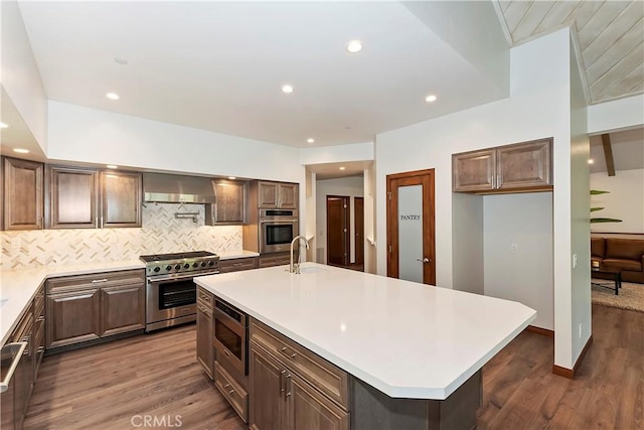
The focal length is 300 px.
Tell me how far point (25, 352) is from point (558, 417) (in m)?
3.89

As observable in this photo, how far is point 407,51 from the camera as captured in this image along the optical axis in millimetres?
2234

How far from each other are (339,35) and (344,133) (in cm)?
242

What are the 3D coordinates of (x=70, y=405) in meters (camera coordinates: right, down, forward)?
(-2.02, 1.53, 2.38)

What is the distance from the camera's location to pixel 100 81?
2730 millimetres

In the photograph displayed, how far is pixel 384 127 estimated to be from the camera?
4109 millimetres

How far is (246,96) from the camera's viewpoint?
10.0 ft

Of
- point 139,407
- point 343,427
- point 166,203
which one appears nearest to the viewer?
point 343,427

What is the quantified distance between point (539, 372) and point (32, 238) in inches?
225

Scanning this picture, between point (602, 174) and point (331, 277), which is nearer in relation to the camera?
point (331, 277)

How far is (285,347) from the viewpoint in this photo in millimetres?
1596

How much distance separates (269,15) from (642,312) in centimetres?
650

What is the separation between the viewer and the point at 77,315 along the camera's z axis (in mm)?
3318

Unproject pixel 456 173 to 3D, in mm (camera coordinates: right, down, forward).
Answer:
(1619, -497, 3564)

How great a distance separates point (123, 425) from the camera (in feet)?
7.09

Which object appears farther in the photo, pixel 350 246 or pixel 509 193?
pixel 350 246

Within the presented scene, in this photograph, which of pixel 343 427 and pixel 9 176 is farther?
pixel 9 176

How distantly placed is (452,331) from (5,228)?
4026 mm

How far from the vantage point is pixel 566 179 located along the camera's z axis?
2.76 metres

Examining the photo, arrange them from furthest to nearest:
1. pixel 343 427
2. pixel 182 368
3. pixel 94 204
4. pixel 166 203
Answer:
pixel 166 203
pixel 94 204
pixel 182 368
pixel 343 427

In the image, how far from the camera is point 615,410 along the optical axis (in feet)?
7.63

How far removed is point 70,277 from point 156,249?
1.15 m

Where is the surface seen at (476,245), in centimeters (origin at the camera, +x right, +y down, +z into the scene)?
(212, 41, 405)
